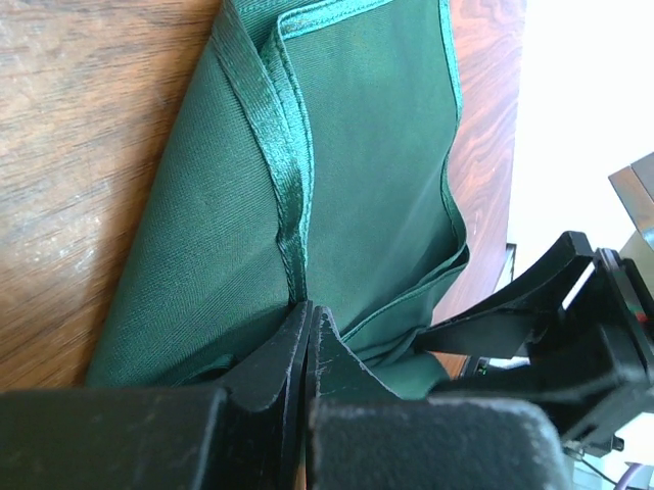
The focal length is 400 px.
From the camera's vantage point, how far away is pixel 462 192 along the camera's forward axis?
1.138 feet

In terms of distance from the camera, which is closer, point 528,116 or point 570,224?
point 528,116

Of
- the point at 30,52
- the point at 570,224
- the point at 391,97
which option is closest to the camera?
the point at 30,52

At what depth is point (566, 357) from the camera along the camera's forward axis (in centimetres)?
18.2

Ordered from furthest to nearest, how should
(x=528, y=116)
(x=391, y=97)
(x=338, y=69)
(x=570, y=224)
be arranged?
(x=570, y=224) → (x=528, y=116) → (x=391, y=97) → (x=338, y=69)

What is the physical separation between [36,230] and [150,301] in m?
0.03

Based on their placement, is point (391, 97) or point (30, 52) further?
point (391, 97)

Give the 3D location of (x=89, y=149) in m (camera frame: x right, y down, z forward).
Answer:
(-0.050, -0.020, 0.081)

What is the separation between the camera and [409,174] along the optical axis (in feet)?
0.69

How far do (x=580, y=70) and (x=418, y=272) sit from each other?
0.47m

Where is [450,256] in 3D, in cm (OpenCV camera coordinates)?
(8.3, 0.6, 28.4)

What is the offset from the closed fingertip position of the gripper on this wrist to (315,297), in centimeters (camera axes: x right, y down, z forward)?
(0.1, -0.5, 0.7)

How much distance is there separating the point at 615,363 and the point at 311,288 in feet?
0.42

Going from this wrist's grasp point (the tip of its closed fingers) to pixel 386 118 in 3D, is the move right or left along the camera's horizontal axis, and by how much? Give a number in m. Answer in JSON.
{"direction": "right", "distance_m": 0.032}

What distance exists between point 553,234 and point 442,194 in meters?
0.50

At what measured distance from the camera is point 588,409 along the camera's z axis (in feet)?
0.59

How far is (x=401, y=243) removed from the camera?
0.718 feet

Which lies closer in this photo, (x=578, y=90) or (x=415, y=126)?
(x=415, y=126)

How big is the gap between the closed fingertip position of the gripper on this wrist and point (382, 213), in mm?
69

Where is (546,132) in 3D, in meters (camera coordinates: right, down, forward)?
(0.317, -0.174, 0.589)

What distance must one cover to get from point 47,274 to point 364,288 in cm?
13.5

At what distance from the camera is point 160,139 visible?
0.309 ft

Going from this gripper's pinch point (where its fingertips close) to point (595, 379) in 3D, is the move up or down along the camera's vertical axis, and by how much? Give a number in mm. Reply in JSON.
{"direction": "down", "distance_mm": 31}

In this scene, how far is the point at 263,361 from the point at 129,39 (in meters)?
0.08

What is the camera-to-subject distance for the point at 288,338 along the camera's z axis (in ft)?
0.35

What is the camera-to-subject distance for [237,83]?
100 millimetres

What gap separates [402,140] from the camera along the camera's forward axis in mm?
196
